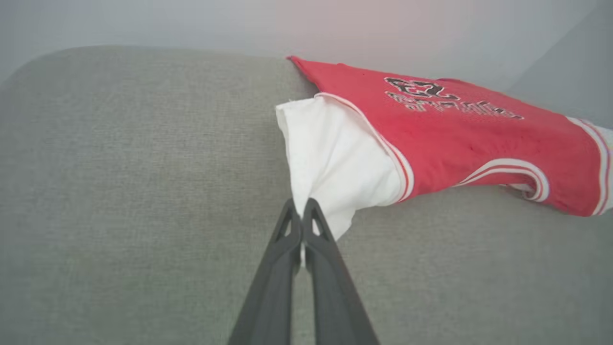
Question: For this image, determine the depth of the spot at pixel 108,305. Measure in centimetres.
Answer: 15.6 centimetres

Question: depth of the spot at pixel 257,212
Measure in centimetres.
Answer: 20.4 centimetres

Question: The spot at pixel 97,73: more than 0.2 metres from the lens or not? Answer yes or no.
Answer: yes

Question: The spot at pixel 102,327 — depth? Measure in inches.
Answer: 5.9 inches

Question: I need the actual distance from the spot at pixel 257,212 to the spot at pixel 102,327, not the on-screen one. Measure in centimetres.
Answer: 13.1 centimetres

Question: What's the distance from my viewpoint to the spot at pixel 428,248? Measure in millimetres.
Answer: 221 millimetres

